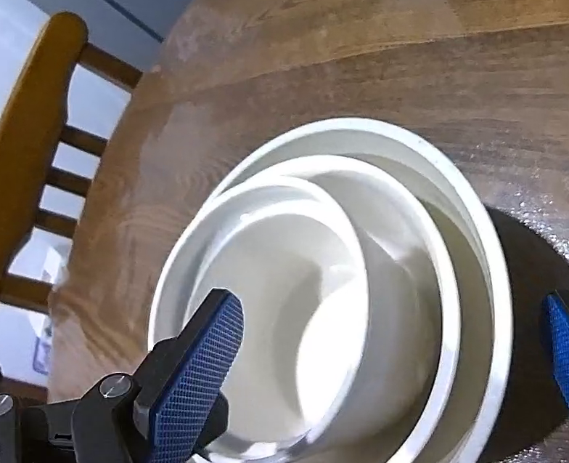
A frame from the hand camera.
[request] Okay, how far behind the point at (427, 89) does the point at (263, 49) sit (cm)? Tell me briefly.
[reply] Approximately 12.0 centimetres.
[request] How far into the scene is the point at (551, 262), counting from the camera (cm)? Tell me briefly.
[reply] It's roughly 13.1 centimetres from the lens.
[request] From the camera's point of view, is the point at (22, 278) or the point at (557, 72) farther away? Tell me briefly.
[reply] Probably the point at (22, 278).
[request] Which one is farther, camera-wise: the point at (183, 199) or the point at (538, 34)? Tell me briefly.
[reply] The point at (183, 199) is deeper.
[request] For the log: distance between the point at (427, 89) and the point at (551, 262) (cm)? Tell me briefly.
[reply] 10.2 centimetres or so.
